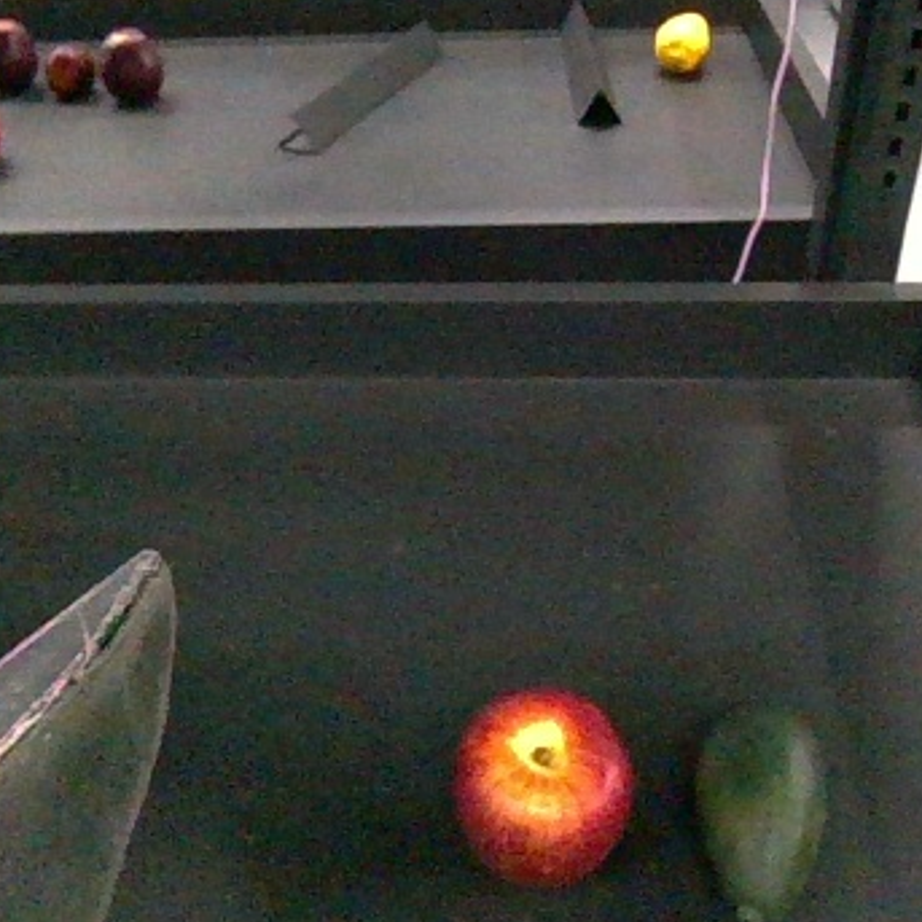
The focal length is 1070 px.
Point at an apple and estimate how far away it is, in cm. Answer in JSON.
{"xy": [547, 788], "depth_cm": 45.5}
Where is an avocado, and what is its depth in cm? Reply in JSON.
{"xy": [764, 810], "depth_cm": 46.7}
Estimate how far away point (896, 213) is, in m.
0.774
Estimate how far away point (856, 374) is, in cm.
80.2
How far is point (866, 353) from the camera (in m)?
0.790
